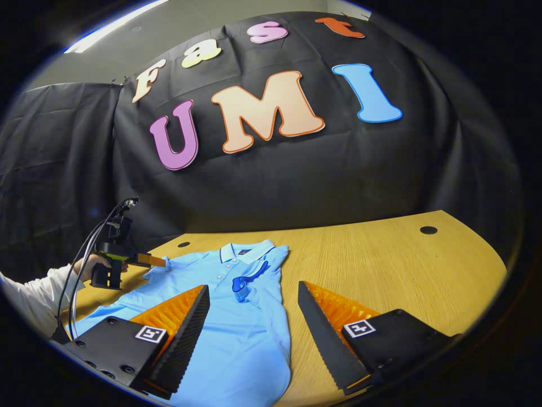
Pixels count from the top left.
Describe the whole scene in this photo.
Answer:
A light blue collared shirt lies on a wooden table, with the two jaws of a gripper reaching in from the bottom of the view. Another gripper device is held near the shirt on the left, where part of a person's arm can be seen. Behind the table, colorful letters decorate a black cloth backdrop.
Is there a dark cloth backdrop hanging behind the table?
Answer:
Yes, a black cloth hangs behind the table.
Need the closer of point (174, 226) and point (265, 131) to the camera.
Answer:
point (265, 131)
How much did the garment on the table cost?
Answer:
The photo can't show what the garment cost, so I can't tell.
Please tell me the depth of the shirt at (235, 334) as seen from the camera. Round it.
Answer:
around 20 centimeters
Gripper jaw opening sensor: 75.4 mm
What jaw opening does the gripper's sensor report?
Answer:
The sensor reports a jaw opening of 75.4 mm.
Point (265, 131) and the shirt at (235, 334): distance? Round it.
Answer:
around 61 centimeters
